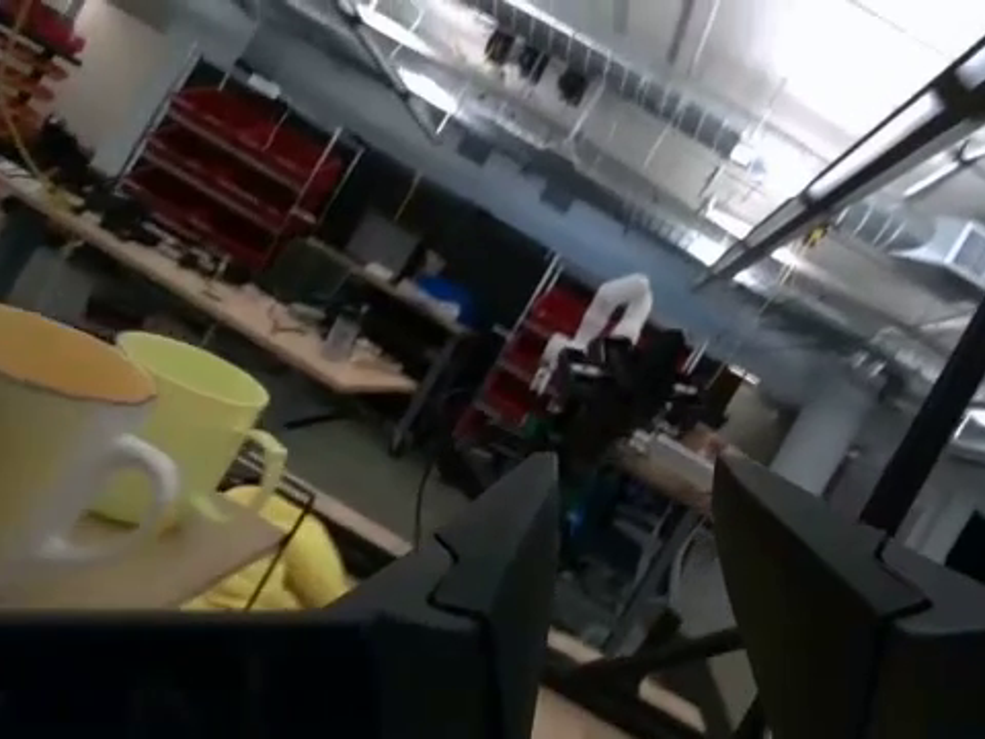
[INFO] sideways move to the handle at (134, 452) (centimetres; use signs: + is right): -19
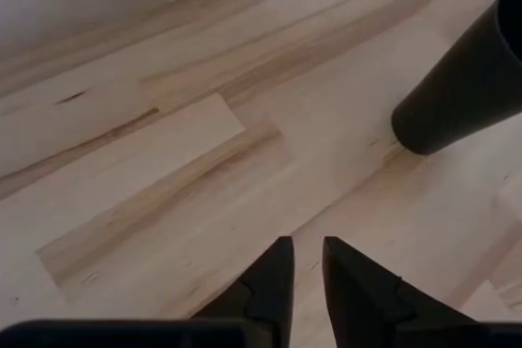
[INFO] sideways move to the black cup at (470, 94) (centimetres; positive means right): +13
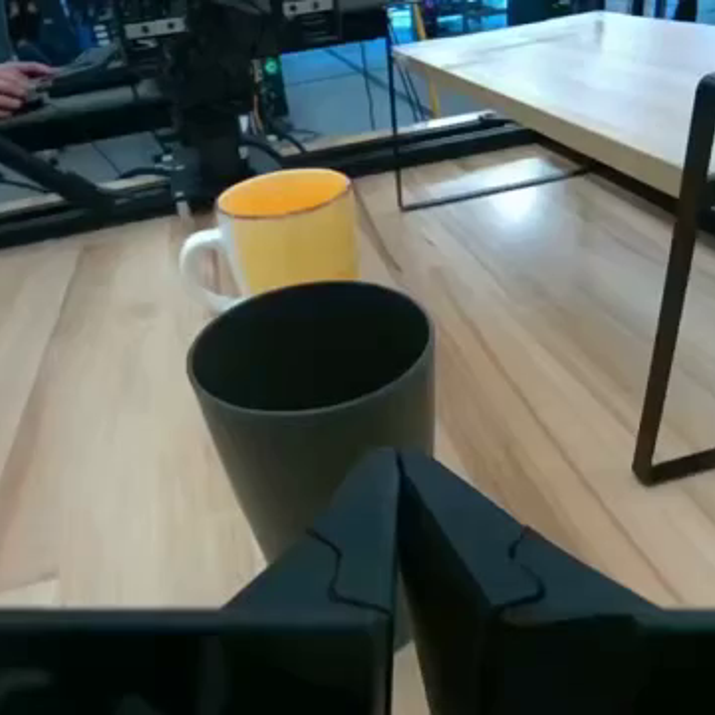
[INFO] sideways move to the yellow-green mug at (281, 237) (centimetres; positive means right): -5
